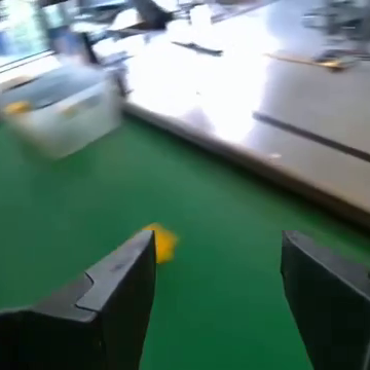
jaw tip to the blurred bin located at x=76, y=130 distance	42.9 cm.
